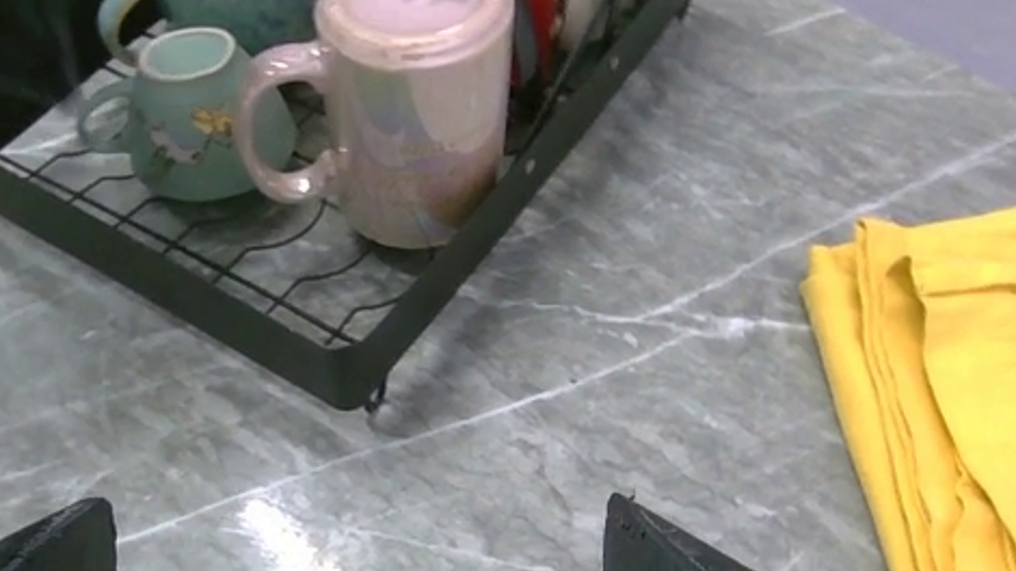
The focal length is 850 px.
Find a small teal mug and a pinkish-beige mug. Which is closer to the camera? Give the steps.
Small teal mug: pixel (178, 100), depth: about 42.6 cm
Pinkish-beige mug: pixel (407, 61), depth: about 34.5 cm
Compare the depths: 34.5 < 42.6
Closer: pinkish-beige mug
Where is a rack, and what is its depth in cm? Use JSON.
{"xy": [277, 280], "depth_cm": 46.1}
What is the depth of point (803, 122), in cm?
51.2
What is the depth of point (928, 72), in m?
0.53
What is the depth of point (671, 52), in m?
0.55
